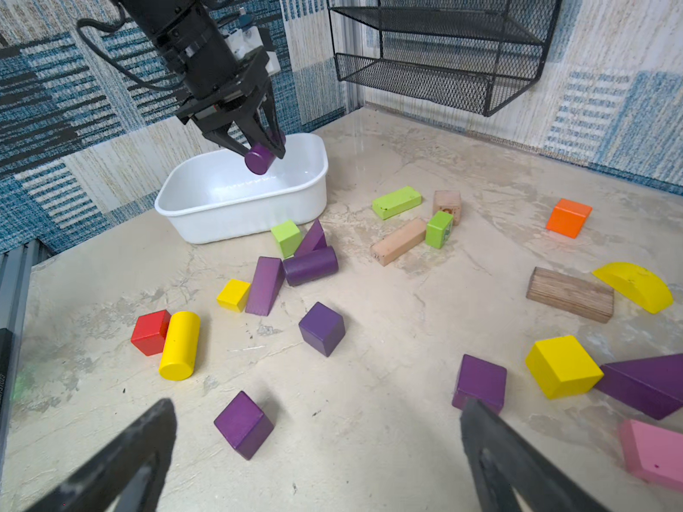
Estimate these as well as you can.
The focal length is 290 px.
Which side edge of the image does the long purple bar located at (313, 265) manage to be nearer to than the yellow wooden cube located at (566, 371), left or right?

left

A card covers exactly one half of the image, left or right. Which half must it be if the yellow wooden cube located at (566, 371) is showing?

left

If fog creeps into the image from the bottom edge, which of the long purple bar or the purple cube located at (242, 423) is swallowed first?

the purple cube

